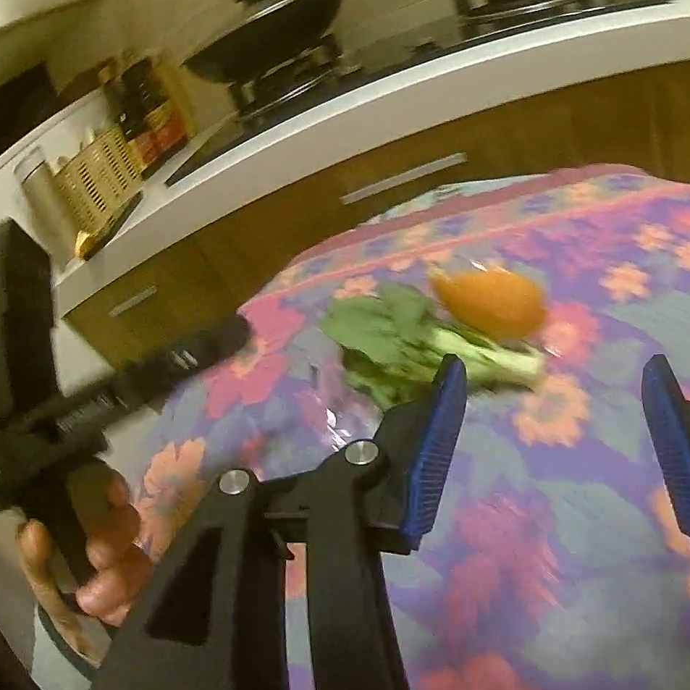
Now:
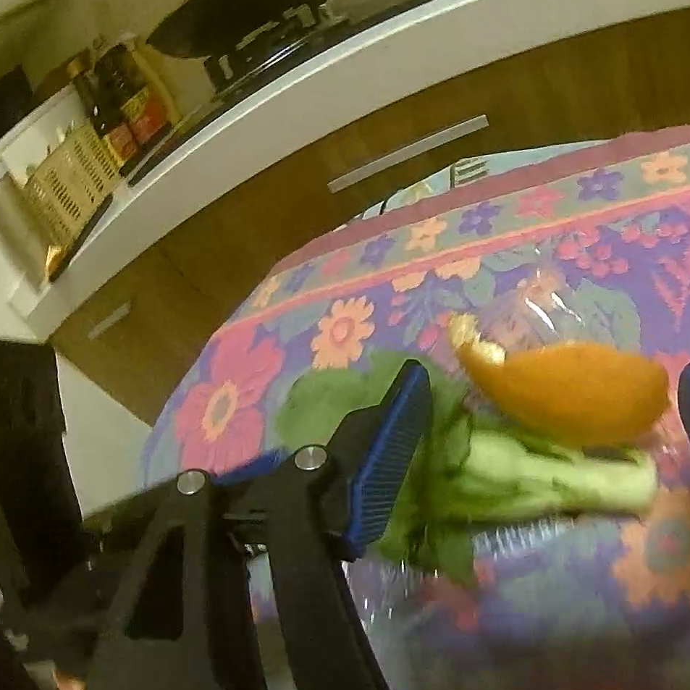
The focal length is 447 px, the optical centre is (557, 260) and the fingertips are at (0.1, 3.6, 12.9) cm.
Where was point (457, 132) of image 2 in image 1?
[442, 164]
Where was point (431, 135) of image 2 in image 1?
[422, 165]
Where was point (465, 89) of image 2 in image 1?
[449, 133]
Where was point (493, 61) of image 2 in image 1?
[471, 113]
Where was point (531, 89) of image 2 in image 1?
[499, 135]
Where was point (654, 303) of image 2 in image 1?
[559, 275]
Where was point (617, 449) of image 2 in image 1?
[521, 346]
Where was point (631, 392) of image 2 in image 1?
[523, 306]
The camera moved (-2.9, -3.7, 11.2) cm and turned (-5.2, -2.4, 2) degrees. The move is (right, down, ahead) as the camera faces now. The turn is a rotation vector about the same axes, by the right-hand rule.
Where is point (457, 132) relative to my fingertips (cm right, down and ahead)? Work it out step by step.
In image 1: (442, 164)
Lens distortion: small
With the camera's turn undone = (442, 164) rotated by (5.2, 2.4, -2) degrees = (455, 126)
Shift in y = 126 − 132 = -6 px, too small to triangulate
Depth by eye ≈ 33.5 cm
Right of the camera ≈ -7.8 cm
Down from the camera ≈ -10.1 cm
Offset = (right, down, depth) − fingertips = (-7.8, -10.1, 33.5) − (0.1, 3.6, 12.9) = (-7.9, -13.7, 20.6) cm
Between the fingers? no
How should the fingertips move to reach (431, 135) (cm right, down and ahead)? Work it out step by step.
In image 1: (422, 165)
Lens distortion: small
With the camera's turn undone = (422, 165) rotated by (5.2, 2.4, -2) degrees = (435, 128)
Shift in y = 128 − 135 = -7 px, too small to triangulate
Depth by eye ≈ 33.3 cm
Right of the camera ≈ -9.9 cm
Down from the camera ≈ -9.9 cm
Offset = (right, down, depth) − fingertips = (-9.9, -9.9, 33.3) − (0.1, 3.6, 12.9) = (-10.0, -13.5, 20.4) cm
Between the fingers? no
